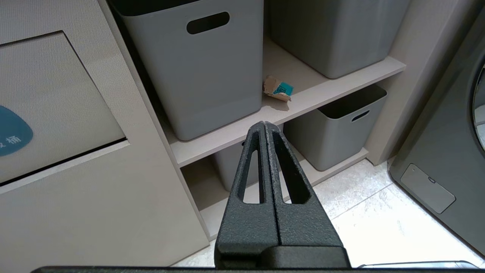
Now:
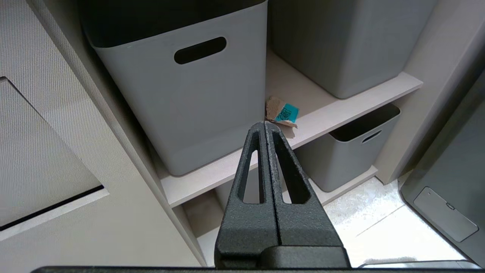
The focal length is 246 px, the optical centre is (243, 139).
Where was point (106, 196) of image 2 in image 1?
[127, 146]
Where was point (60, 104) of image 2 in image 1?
[99, 57]
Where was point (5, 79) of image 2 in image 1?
[62, 32]
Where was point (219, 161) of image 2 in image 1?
[222, 129]
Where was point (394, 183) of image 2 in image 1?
[383, 164]
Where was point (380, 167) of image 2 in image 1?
[370, 149]
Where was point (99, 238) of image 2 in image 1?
[118, 188]
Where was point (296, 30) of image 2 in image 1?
[291, 18]
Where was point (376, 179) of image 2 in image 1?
[367, 161]
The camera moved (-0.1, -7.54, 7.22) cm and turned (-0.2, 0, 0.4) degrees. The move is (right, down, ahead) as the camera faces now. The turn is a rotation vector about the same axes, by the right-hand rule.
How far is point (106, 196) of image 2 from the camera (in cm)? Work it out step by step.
Match in image 1: (127, 146)
Lens distortion: small
Corrected for the turn = (127, 146) rotated by (0.2, 0, -0.4) degrees = (127, 146)
Shift in y = 146 - 196 = -50 px
Pixels from centre = 146 - 139 = 7 px
Depth = (focal length * move down - pixels from centre * move ahead) / shift = (246 * (-7.54) - 7 * 7.22) / (-50) = (-1854.84 - 50.54) / (-50) = -1905.38 / (-50) = 38.1 cm
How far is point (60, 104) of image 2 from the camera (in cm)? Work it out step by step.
Match in image 1: (99, 57)
Lens distortion: small
Corrected for the turn = (99, 57) rotated by (0.2, 0, -0.4) degrees = (98, 57)
Shift in y = 57 - 104 = -47 px
Pixels from centre = 57 - 139 = -82 px
Depth = (focal length * move down - pixels from centre * move ahead) / shift = (246 * (-7.54) - (-82) * 7.22) / (-47) = (-1854.84 - (-592.04)) / (-47) = -1262.8 / (-47) = 26.9 cm
